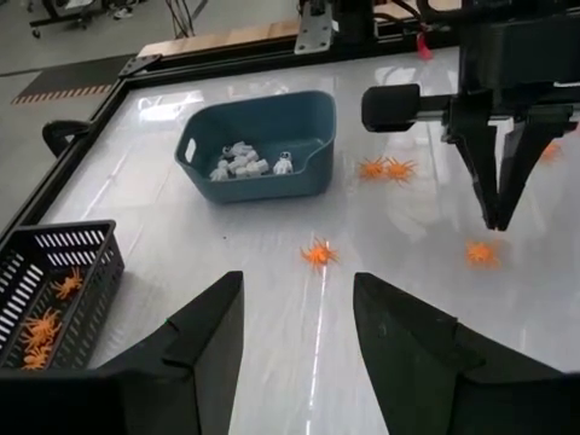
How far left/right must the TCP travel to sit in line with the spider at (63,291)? For the spider at (63,291): 19.8 cm left.
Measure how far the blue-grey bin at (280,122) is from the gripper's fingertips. Something like 34.0 cm.
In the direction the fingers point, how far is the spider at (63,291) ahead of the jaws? 22.1 cm in the pointing direction.
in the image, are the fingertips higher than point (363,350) Yes.
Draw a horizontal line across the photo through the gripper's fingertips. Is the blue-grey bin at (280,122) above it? Yes.
